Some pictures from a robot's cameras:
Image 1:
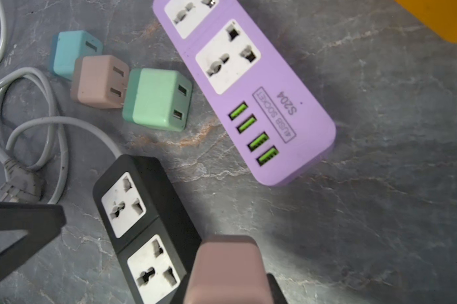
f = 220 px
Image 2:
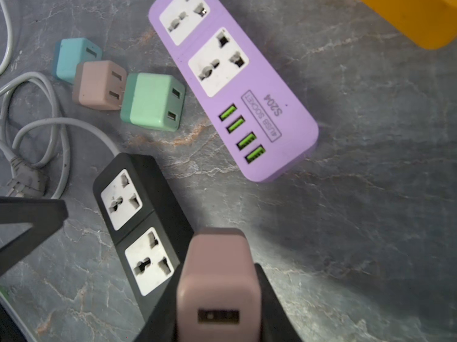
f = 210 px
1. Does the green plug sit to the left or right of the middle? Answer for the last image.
left
